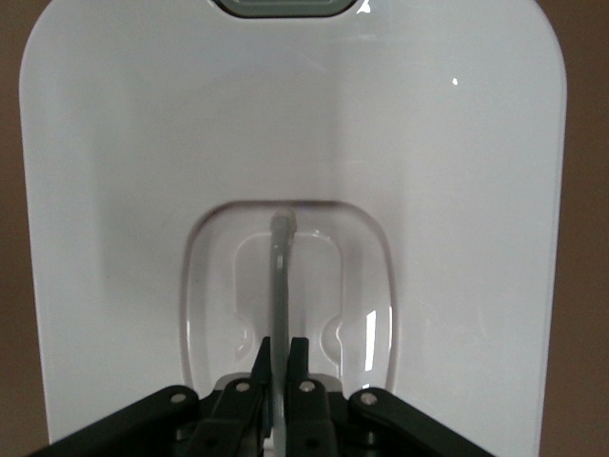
what depth is the surface at (316, 148) at
Give it in inches. -> 5.9 inches
what depth is the surface at (568, 150) at
Give it in inches. -> 6.0 inches
what depth is the surface at (108, 66) at
Give it in inches. -> 5.9 inches
what depth is the surface at (586, 327) at
Give it in inches. -> 6.5 inches
what depth is the surface at (483, 115) at
Give it in inches. -> 5.6 inches
what depth is the surface at (268, 391) at
Give it in inches. -> 5.0 inches
What's the depth of the surface at (420, 56) in this frame? Give it in inches. -> 5.5 inches
Say how far the surface at (568, 150) is from the surface at (268, 391). Give it in inches. -> 6.0 inches
